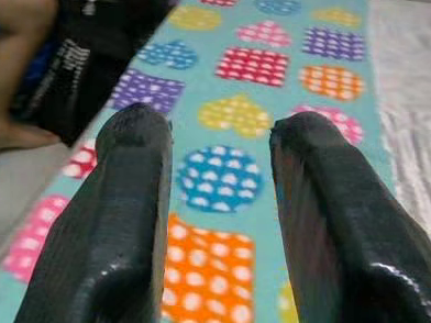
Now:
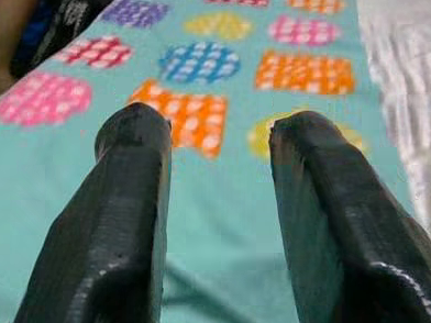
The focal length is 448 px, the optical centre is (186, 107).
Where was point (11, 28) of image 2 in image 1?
[10, 79]
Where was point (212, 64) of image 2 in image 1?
[232, 179]
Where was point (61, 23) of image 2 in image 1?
[60, 67]
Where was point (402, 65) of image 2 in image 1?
[429, 183]
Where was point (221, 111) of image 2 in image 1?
[248, 260]
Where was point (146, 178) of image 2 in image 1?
on the gripper
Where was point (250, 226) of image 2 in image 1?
out of view
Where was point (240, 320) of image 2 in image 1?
out of view
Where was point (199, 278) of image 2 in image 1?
out of view
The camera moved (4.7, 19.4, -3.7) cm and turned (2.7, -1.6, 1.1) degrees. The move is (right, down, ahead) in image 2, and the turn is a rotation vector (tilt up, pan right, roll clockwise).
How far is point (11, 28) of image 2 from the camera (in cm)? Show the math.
Match in image 1: (10, 79)
Lens distortion: small
Without the rotation = (10, 79) rotated by (-2.7, 1.6, -1.1) degrees = (24, 104)
Parallax in y = 104 - 28 = 76 px
Pixels from centre = 104 - 107 = -3 px
Depth = (focal length × move down - pixels from centre × move ahead) / parallax = (448 × 19.4 - (-3) × (-3.7)) / 76 = (8691.2 - 11.1) / 76 = 8680.1 / 76 = 114.2 cm
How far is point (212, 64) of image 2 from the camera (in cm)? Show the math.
Match in image 1: (232, 179)
Lens distortion: small
Without the rotation = (232, 179) rotated by (-2.7, 1.6, -1.1) degrees = (247, 200)
Parallax in y = 200 - 64 = 136 px
Pixels from centre = 200 - 107 = 93 px
Depth = (focal length × move down - pixels from centre × move ahead) / parallax = (448 × 19.4 - 93 × (-3.7)) / 136 = (8691.2 - (-344.1)) / 136 = 9035.3 / 136 = 66.4 cm
